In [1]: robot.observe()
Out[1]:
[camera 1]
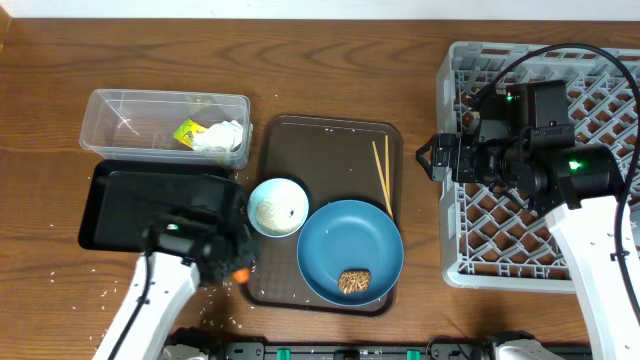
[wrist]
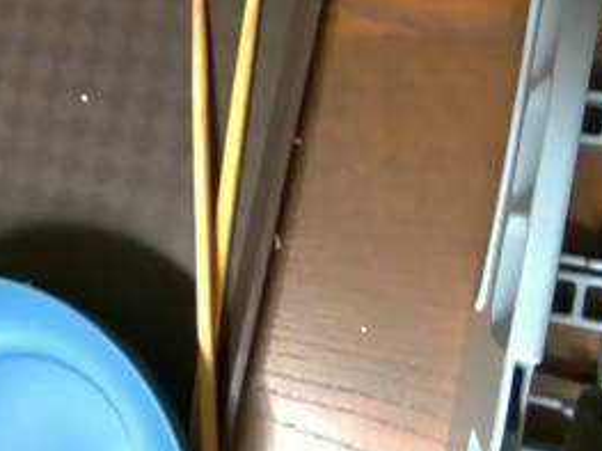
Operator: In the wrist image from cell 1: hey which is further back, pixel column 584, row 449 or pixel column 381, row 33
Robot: Pixel column 381, row 33.
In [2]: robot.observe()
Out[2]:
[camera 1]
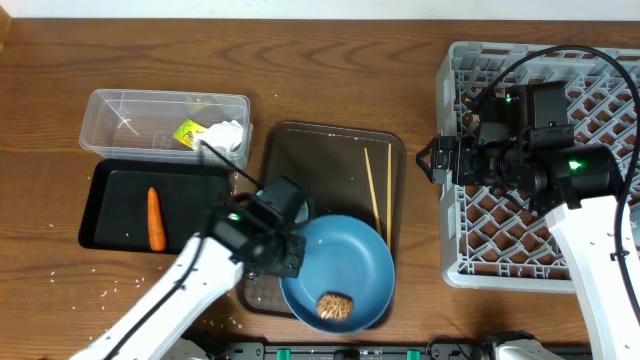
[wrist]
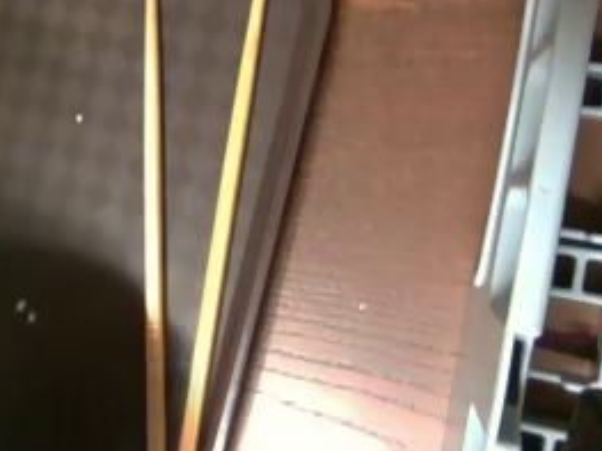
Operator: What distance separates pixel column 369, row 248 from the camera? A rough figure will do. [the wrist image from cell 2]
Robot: About 32 centimeters.
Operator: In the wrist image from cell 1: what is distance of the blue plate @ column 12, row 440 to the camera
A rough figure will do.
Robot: About 35 centimeters.
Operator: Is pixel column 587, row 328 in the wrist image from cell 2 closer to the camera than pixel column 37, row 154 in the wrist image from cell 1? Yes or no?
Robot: Yes.
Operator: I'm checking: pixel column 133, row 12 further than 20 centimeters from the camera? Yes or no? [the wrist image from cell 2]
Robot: Yes.
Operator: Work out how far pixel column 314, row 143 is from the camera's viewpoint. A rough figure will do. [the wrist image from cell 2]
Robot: About 32 centimeters.
